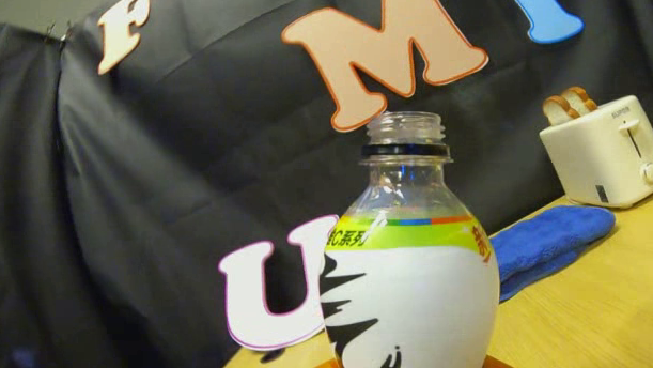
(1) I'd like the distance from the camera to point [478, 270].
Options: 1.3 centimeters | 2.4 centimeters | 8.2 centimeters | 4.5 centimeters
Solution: 8.2 centimeters
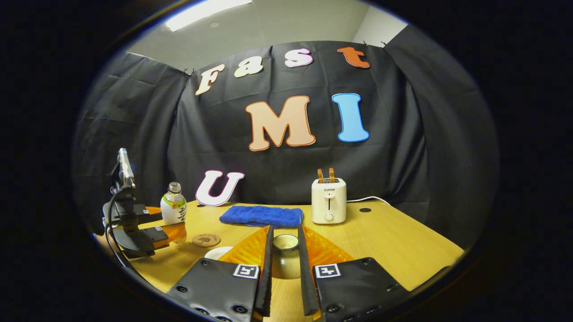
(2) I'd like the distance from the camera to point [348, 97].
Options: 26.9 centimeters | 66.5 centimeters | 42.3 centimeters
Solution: 66.5 centimeters
